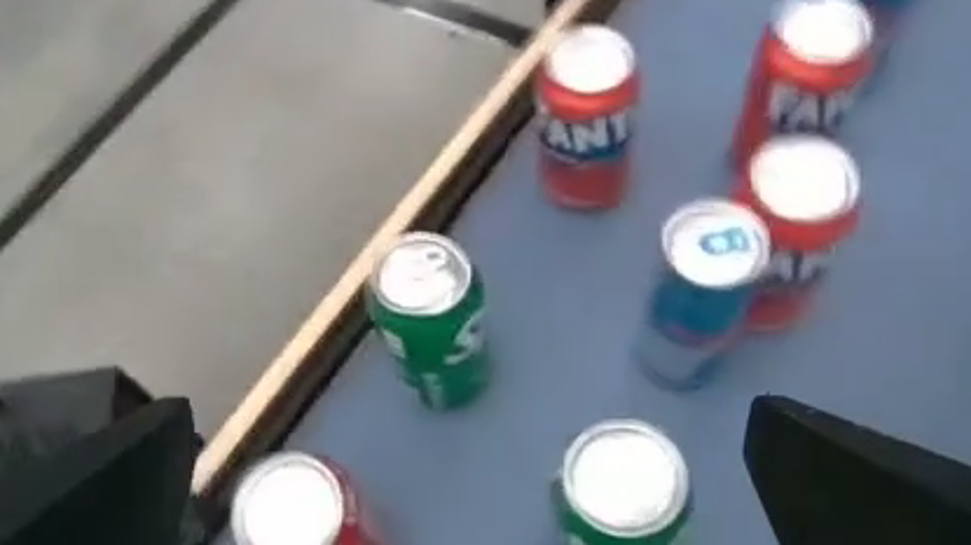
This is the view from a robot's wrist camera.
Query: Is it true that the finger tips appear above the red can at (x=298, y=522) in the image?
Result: yes
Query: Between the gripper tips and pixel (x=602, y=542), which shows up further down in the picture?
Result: pixel (x=602, y=542)
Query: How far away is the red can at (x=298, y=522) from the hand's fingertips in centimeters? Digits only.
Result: 28.3
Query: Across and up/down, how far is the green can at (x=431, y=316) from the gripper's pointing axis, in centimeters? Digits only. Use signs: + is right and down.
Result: [0.4, 9.4]
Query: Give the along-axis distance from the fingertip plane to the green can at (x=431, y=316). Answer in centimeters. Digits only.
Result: 28.6
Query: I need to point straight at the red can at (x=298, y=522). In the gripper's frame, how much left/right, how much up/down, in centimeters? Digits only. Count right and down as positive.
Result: [-6.3, 17.4]
